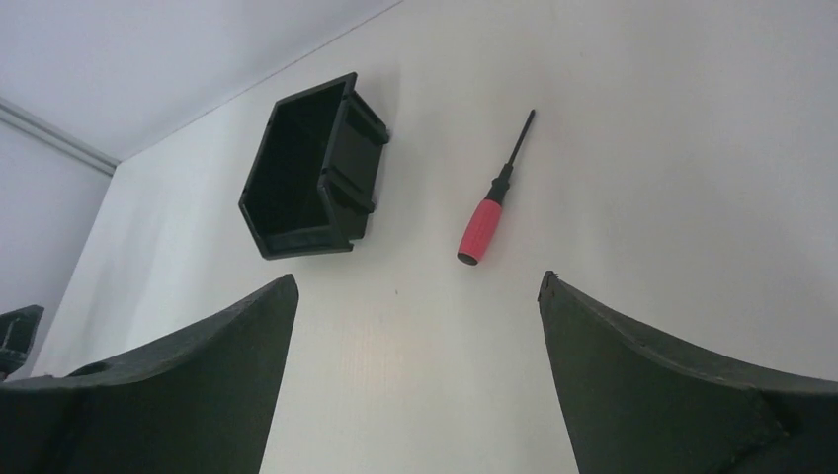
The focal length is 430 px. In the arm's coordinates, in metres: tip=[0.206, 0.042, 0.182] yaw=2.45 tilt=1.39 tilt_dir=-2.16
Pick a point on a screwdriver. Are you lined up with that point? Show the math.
Screwdriver: at (486, 215)
Spot straight below the gripper: (546, 366)
Offset right in the picture ≈ -0.028 m
Offset up in the picture ≈ 0.117 m
Picture right, in the arm's axes = (cos(yaw), sin(yaw)) = (cos(2.45), sin(2.45)) = (-0.770, 0.638)
Picture up, in the arm's axes = (-sin(yaw), cos(yaw)) = (-0.638, -0.770)
Move = offset right × picture right + offset up × picture up = -0.028 × (-0.770, 0.638) + 0.117 × (-0.638, -0.770) = (-0.053, -0.108) m
New position = tip + move = (0.206, 0.042) + (-0.053, -0.108) = (0.153, -0.066) m
Distance to move = √((-0.053)² + (-0.108)²) = 0.120 m
Lined up (within 0.02 m)? 0.120 ≥ 0.02, so no
